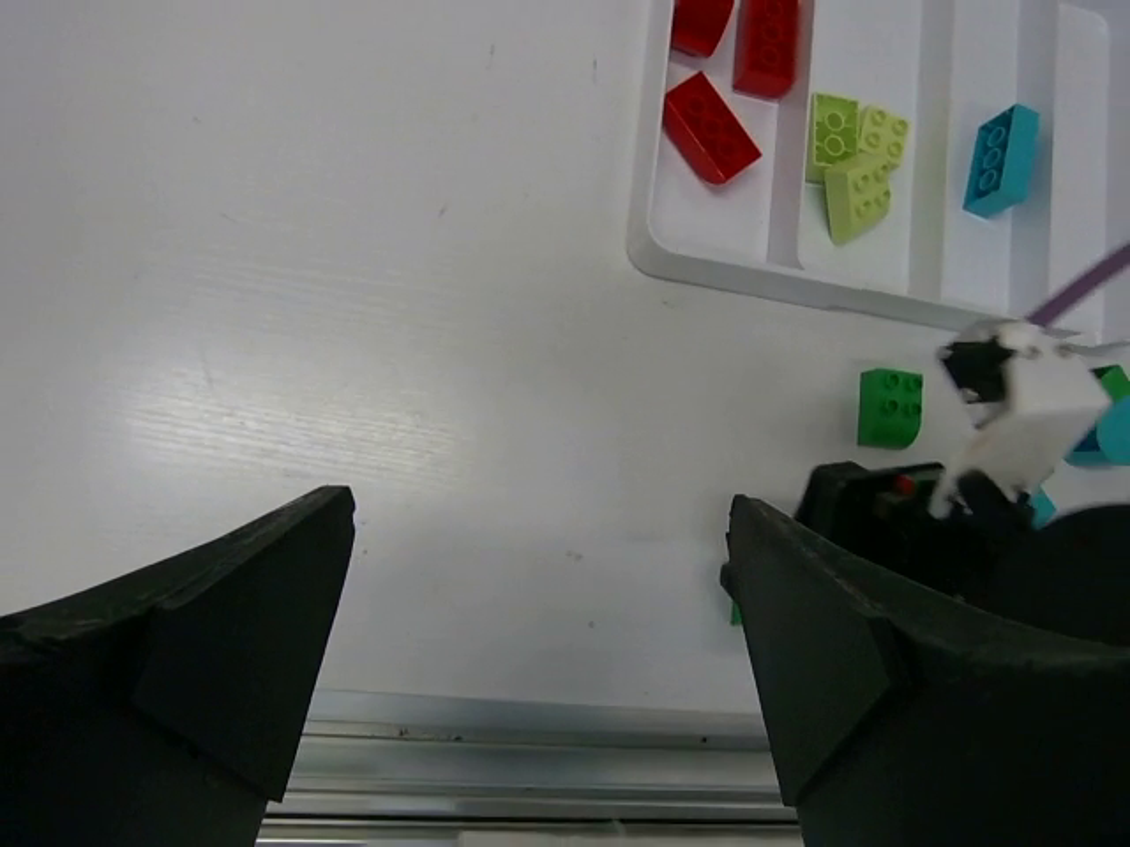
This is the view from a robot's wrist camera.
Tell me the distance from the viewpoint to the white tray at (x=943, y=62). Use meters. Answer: approx. 0.47 meters
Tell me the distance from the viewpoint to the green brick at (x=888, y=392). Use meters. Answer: approx. 0.43 meters
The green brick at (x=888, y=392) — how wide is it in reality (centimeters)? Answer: approx. 4 centimeters
